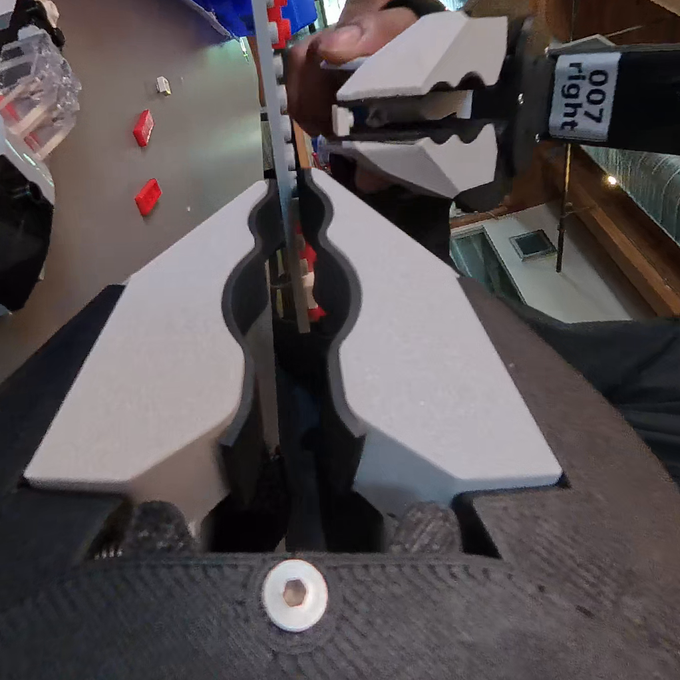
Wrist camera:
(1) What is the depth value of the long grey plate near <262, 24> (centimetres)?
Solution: 11.2
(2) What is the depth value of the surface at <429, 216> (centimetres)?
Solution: 29.8
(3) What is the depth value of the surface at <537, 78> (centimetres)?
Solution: 23.5
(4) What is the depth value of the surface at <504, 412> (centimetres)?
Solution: 7.8
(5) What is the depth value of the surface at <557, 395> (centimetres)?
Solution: 8.1
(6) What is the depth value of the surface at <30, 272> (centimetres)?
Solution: 9.5
